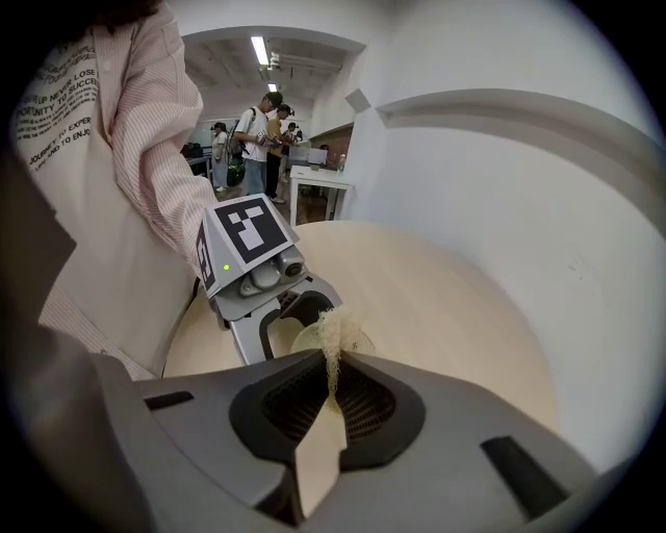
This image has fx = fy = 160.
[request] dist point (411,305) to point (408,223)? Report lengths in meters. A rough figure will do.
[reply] 0.81 meters.
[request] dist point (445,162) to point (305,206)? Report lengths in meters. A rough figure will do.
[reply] 2.17 meters.
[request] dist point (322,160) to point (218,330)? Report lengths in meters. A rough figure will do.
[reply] 2.62 meters.
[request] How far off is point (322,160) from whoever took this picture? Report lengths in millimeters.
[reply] 2143 millimeters.
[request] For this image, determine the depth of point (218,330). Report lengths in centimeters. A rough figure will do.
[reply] 21 centimeters.
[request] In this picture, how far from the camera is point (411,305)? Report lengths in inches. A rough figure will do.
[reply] 13 inches.
